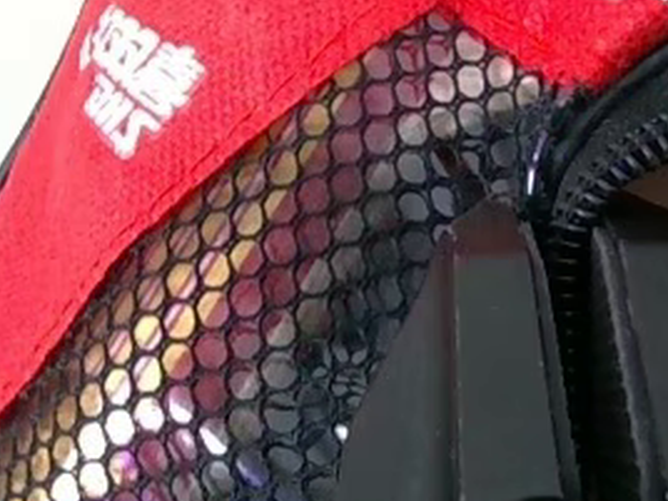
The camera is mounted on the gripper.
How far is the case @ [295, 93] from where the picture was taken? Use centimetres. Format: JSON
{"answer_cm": 10.7}
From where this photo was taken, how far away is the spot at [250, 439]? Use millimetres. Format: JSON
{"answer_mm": 109}
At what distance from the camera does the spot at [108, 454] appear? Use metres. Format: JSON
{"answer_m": 0.118}
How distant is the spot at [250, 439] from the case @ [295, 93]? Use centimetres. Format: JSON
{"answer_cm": 3.7}
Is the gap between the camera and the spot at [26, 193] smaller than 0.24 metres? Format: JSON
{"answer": true}
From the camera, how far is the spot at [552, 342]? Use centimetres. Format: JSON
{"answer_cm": 7.1}
